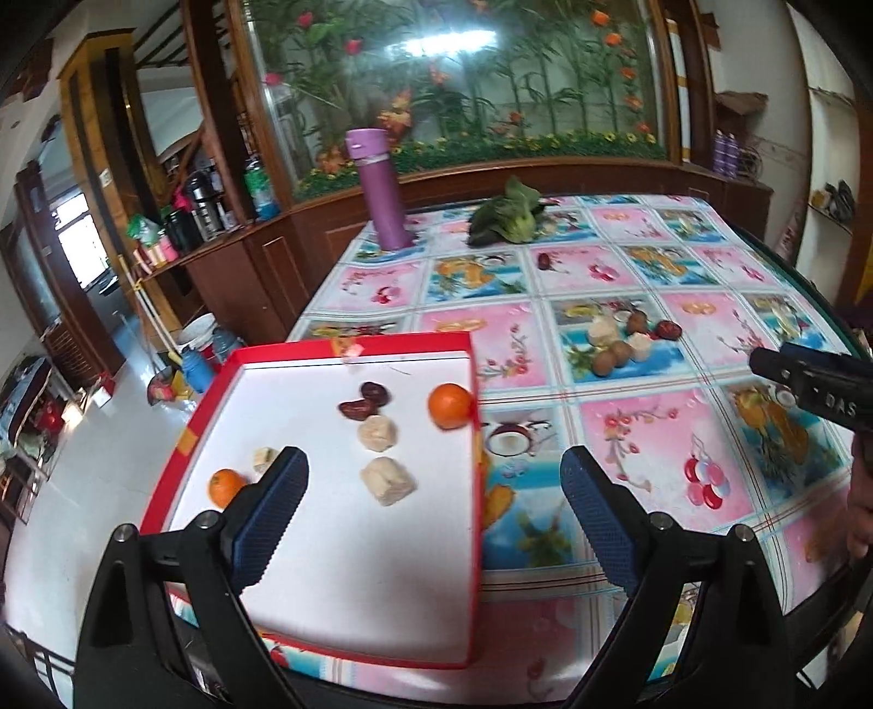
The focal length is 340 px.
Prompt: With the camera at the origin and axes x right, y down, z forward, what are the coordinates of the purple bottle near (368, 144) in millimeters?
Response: (-100, -334, 437)

